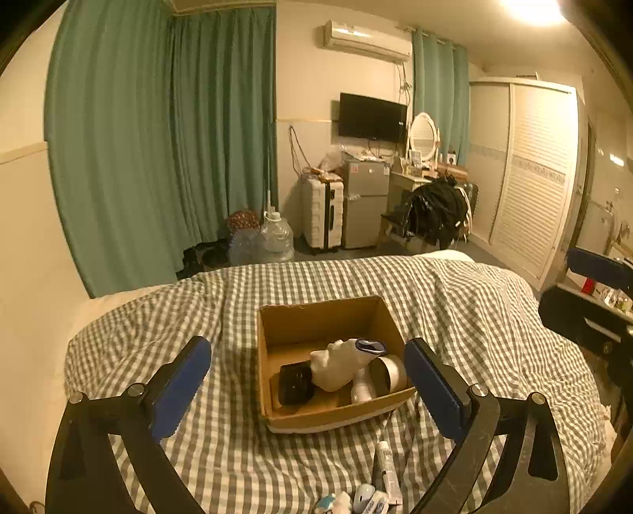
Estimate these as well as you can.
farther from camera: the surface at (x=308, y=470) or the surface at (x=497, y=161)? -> the surface at (x=497, y=161)
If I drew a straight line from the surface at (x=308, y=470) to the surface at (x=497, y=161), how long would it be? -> 3.04m
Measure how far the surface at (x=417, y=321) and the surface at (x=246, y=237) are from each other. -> 1.70m
